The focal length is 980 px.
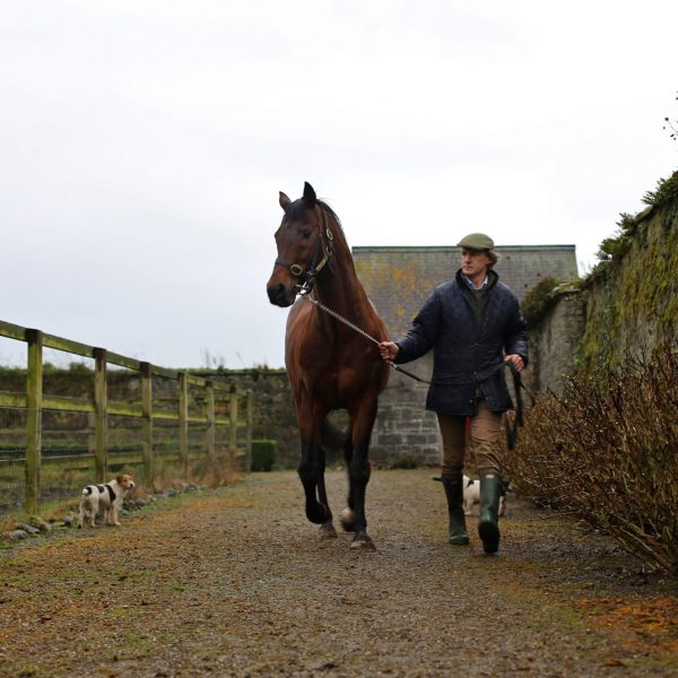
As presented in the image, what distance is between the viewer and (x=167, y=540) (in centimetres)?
727

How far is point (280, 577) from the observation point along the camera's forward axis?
17.4 feet

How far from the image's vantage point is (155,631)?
3973 millimetres

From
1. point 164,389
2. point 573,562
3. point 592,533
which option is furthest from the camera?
point 164,389

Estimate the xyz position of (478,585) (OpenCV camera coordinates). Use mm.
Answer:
(704, 1245, 4926)

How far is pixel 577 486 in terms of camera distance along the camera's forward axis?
524cm

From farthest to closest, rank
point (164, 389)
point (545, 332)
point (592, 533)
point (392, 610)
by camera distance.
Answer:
1. point (164, 389)
2. point (545, 332)
3. point (592, 533)
4. point (392, 610)

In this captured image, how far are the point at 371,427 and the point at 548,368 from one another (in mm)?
8308

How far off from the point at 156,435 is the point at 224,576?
10449mm

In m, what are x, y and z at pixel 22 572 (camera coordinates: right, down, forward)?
(-1.86, 1.37, 5.73)

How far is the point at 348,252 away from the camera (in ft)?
22.6

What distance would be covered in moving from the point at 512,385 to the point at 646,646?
14045mm

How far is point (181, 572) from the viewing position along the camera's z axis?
18.4ft

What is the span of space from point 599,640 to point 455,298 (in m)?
3.23

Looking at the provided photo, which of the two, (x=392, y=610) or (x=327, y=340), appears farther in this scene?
(x=327, y=340)

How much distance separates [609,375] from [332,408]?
228 centimetres

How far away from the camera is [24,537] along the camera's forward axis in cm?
756

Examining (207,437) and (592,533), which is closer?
(592,533)

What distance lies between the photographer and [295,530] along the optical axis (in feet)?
26.1

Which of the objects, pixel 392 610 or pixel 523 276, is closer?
pixel 392 610

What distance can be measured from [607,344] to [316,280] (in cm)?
447

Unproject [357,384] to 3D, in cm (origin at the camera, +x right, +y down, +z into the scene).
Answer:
(13, 31, 670)

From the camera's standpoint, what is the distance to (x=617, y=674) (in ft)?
10.2
